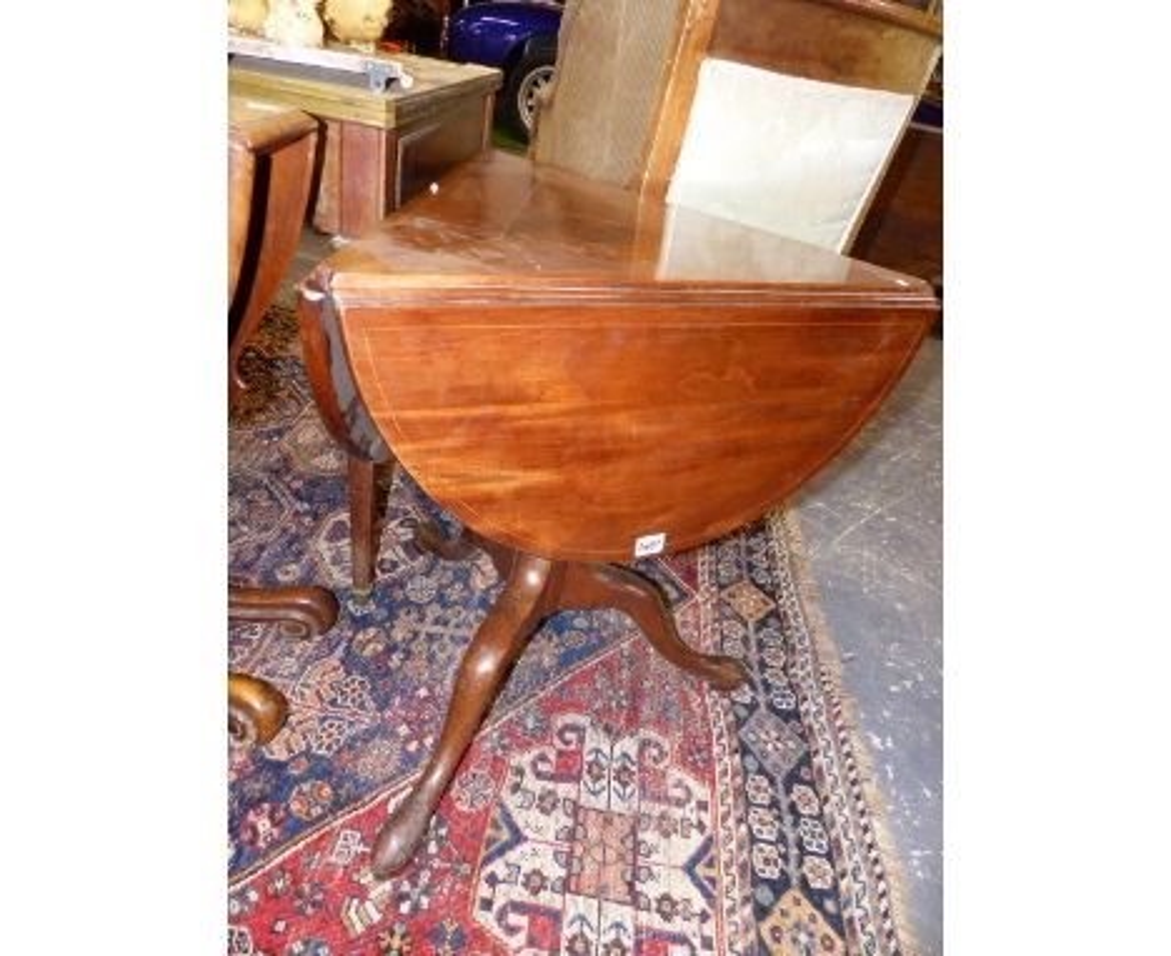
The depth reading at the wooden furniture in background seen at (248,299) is one hundred forty-three centimetres.
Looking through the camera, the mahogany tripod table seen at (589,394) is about one hundred twenty-four centimetres away.
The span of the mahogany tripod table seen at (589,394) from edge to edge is seventy-three centimetres.
